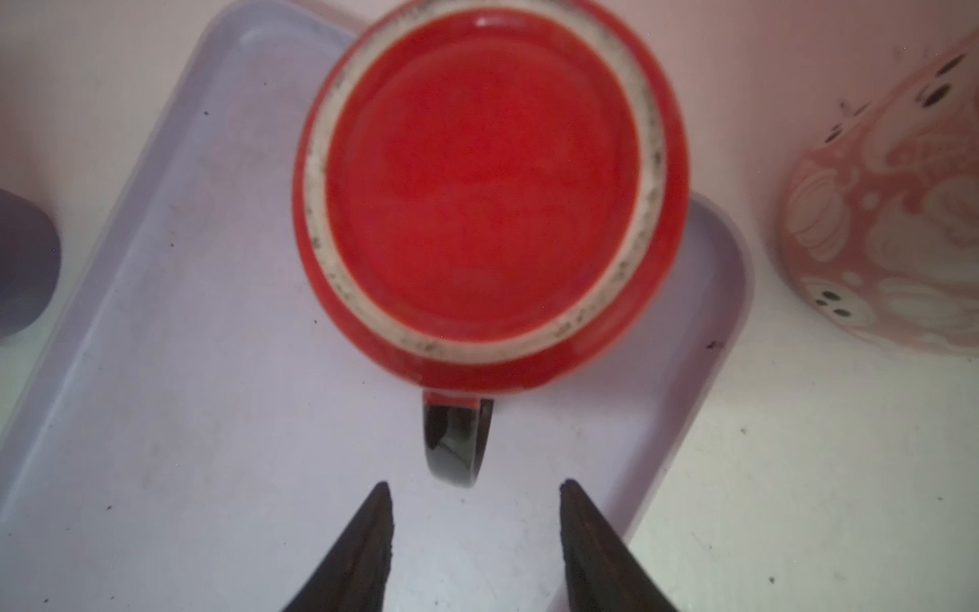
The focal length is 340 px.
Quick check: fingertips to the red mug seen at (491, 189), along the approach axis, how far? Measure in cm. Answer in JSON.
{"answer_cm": 0.7}

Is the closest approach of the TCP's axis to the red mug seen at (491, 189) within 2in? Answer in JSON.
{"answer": false}

